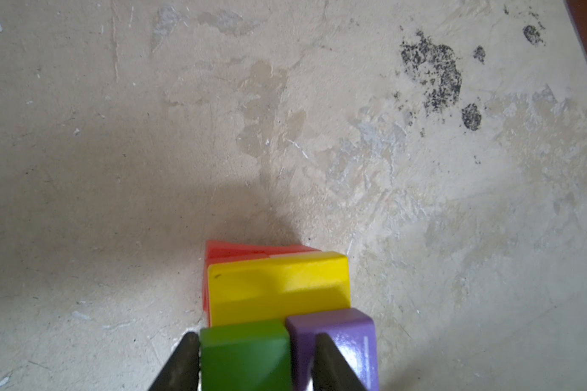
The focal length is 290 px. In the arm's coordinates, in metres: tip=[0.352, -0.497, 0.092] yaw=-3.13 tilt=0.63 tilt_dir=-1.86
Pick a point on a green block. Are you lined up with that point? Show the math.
Green block: at (245, 382)
Spot straight below the gripper: (253, 354)
Offset right in the image ~ -0.003 m
Offset up in the image ~ -0.007 m
Image right, in the arm's axes = (cos(yaw), sin(yaw)) = (cos(-3.13), sin(-3.13)) = (-1.000, -0.012)
Image up, in the arm's axes = (-sin(yaw), cos(yaw)) = (0.012, -1.000)
Move = offset right * image right + offset up * image up = -0.003 * (-1.000, -0.012) + (-0.007) * (0.012, -1.000) = (0.003, 0.007) m
Target = tip + move = (0.352, -0.497) + (0.003, 0.007) = (0.355, -0.490) m
Distance to move = sqrt(0.003**2 + 0.007**2) = 0.008 m
Lined up (within 0.02 m)? 0.008 < 0.02, so yes
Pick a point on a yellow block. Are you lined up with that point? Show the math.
Yellow block: at (274, 290)
Spot straight below the gripper: (253, 354)
Offset right in the image ~ 0.011 m
Offset up in the image ~ 0.016 m
Image right, in the arm's axes = (cos(yaw), sin(yaw)) = (cos(-3.13), sin(-3.13)) = (-1.000, -0.012)
Image up, in the arm's axes = (-sin(yaw), cos(yaw)) = (0.012, -1.000)
Move = offset right * image right + offset up * image up = 0.011 * (-1.000, -0.012) + 0.016 * (0.012, -1.000) = (-0.011, -0.016) m
Target = tip + move = (0.352, -0.497) + (-0.011, -0.016) = (0.341, -0.513) m
Distance to move = sqrt((-0.011)**2 + (-0.016)**2) = 0.019 m
Lined up (within 0.02 m)? 0.019 < 0.02, so yes
